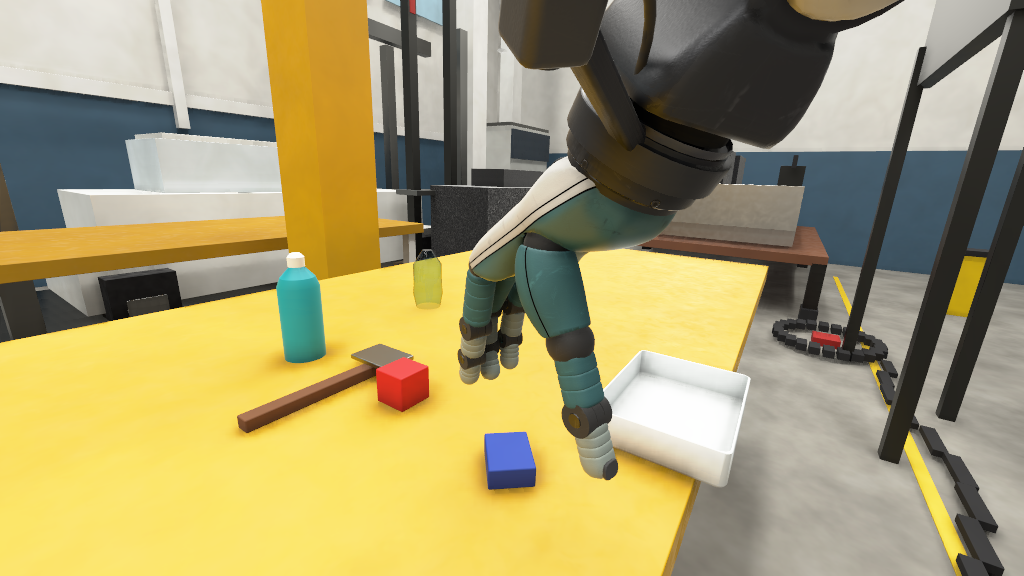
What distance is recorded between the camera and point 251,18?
481.0cm

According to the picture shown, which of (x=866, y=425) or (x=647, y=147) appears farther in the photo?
(x=866, y=425)

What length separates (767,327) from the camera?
3.297 m

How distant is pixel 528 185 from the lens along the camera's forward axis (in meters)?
4.646

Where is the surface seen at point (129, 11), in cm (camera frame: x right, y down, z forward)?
(-368.0, -266.0, 396.4)

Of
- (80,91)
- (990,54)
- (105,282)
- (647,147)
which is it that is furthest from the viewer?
(990,54)

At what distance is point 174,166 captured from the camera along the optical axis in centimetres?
286.1

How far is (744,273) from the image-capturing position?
1513 millimetres

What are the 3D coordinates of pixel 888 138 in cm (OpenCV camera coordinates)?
(508.6, -202.0, 556.6)

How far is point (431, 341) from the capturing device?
2.635 feet

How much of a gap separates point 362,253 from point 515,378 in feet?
4.752

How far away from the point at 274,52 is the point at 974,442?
11.417ft

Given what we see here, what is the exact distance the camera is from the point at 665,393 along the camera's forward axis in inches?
24.67

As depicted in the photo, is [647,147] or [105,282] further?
[105,282]

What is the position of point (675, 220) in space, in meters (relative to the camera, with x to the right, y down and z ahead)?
(1.632, -0.674, 4.113)

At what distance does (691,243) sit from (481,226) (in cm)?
196.9

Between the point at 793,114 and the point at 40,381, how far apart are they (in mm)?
943

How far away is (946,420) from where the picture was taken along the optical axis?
203.7 centimetres

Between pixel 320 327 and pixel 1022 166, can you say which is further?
pixel 1022 166

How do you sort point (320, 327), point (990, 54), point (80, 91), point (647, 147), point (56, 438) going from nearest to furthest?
point (647, 147), point (56, 438), point (320, 327), point (80, 91), point (990, 54)

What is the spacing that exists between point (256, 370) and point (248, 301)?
43.2 cm

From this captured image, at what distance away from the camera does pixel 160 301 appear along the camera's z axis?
8.553 feet

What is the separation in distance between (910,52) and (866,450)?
6.253m
